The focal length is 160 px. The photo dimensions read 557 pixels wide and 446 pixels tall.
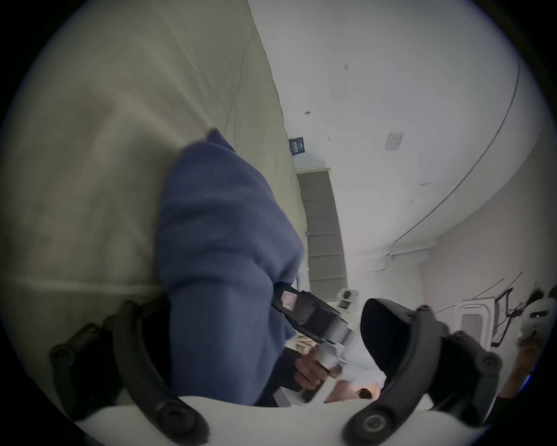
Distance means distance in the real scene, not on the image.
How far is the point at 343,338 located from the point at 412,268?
4503 mm

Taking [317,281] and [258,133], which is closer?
[258,133]

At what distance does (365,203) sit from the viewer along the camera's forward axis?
223.2 cm

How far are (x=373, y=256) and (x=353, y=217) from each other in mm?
1450

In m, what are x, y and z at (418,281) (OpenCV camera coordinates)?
(3.468, 1.444, 2.978)

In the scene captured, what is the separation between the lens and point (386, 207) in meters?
2.32

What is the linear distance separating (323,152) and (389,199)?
1496 mm

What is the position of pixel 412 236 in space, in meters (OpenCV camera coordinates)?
(3.037, 0.295, 2.953)

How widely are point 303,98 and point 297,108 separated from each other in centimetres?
8.9

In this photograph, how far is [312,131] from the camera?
45.54 inches

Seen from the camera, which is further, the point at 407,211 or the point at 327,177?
the point at 407,211

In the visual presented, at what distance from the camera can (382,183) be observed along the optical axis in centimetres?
177.1

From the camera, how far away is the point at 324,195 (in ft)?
4.38

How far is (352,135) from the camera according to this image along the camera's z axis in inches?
45.96

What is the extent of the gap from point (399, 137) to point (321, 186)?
0.91 m

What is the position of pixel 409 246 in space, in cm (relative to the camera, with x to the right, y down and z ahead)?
(316.6, 55.2, 315.6)

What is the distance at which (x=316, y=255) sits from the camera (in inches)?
44.34

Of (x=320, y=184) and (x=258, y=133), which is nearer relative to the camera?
(x=258, y=133)

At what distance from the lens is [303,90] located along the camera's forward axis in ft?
2.70

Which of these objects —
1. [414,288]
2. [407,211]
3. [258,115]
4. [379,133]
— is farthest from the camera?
[414,288]

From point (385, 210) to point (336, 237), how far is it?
74.83 inches

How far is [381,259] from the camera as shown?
331.9cm

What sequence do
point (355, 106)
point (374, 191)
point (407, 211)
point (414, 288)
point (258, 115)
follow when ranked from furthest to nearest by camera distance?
point (414, 288), point (407, 211), point (374, 191), point (355, 106), point (258, 115)
